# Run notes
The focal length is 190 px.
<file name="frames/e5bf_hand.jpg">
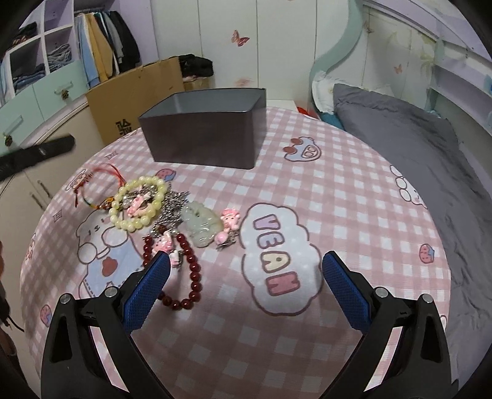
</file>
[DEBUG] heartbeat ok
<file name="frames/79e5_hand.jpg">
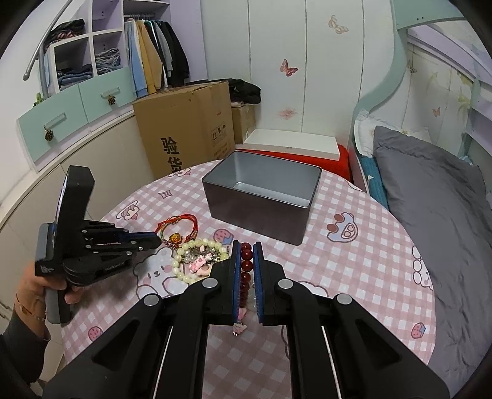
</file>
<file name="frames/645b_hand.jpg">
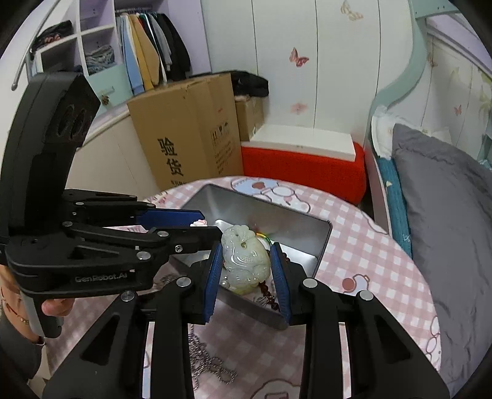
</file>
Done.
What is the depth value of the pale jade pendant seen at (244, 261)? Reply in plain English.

Looks like 11.3 centimeters.

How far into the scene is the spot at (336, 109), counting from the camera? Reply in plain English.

The depth is 102.9 centimeters.

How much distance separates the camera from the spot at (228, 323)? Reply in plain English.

It's 15.8 centimeters away.

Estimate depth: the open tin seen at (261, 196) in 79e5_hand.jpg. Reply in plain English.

Somewhere near 21.0 centimeters.

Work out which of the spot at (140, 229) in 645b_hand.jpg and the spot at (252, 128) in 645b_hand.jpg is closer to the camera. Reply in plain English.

Should be the spot at (140, 229) in 645b_hand.jpg.

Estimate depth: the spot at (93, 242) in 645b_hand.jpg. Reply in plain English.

It's 7.3 centimeters away.

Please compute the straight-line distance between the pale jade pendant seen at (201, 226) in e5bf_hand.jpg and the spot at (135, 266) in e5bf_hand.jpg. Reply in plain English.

It comes to 6.8 centimeters.

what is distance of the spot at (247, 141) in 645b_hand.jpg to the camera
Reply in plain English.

It's about 110.4 centimeters away.

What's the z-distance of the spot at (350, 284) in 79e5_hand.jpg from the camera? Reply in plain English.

That's 18.3 centimeters.

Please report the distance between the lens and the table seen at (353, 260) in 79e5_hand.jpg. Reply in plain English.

The depth is 20.7 centimeters.

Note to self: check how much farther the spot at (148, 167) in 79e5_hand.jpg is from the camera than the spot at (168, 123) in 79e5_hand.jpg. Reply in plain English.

The spot at (148, 167) in 79e5_hand.jpg is farther by 24.8 centimeters.

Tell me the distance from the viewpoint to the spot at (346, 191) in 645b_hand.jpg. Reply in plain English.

Its depth is about 102.2 centimeters.

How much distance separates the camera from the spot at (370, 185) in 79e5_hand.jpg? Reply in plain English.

Somewhere near 76.9 centimeters.

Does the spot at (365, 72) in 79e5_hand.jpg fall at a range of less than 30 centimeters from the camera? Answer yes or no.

No

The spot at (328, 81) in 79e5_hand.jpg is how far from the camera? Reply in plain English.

The camera is 100.9 centimeters from the spot at (328, 81) in 79e5_hand.jpg.

